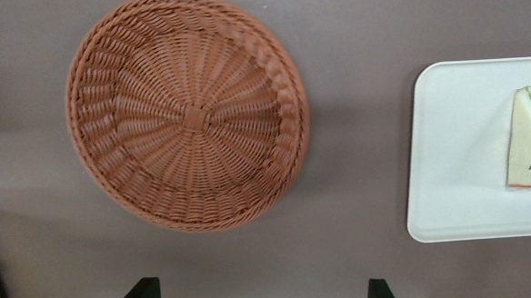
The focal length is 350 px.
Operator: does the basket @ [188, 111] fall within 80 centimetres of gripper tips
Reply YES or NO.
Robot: YES
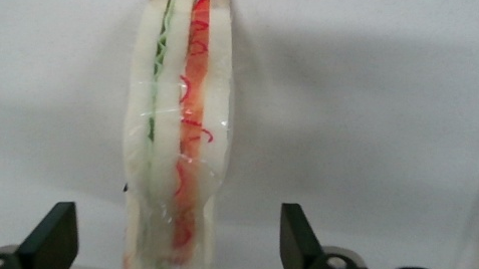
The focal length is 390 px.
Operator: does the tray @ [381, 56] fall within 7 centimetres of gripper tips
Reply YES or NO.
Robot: NO
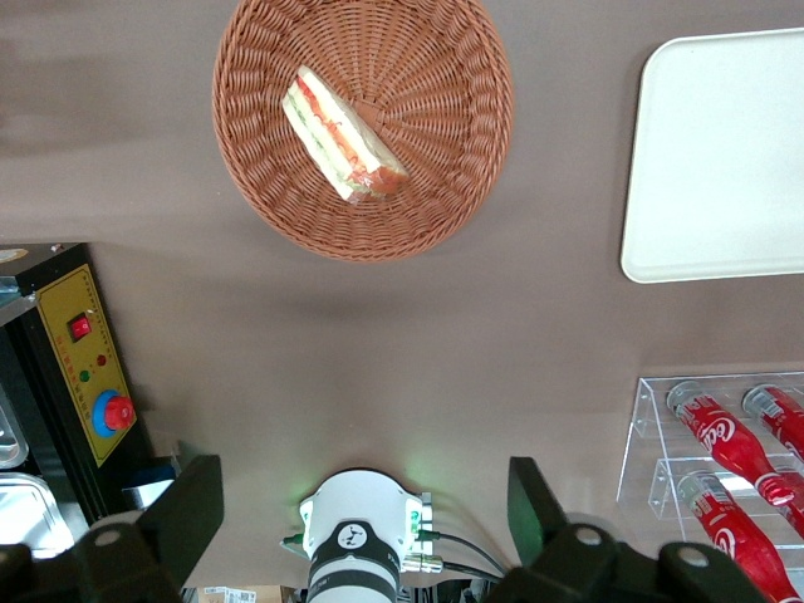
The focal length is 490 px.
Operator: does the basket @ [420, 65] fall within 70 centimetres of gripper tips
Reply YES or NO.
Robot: YES
